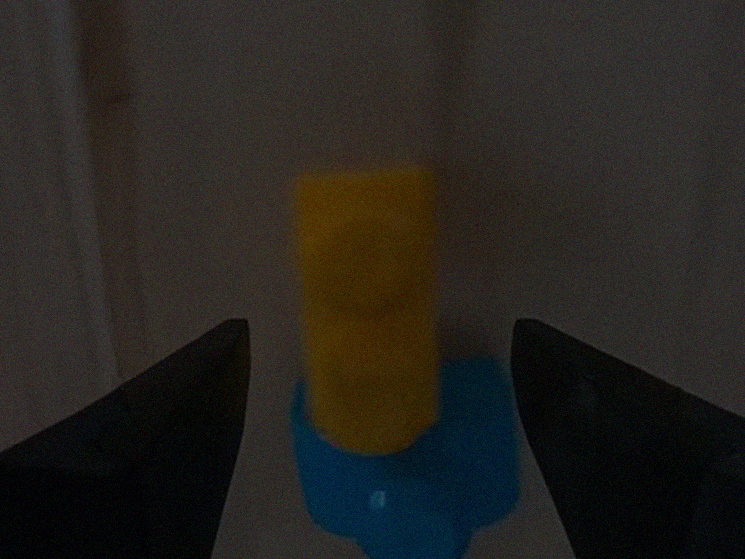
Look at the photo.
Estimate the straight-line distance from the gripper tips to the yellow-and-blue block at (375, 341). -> about 1.8 cm
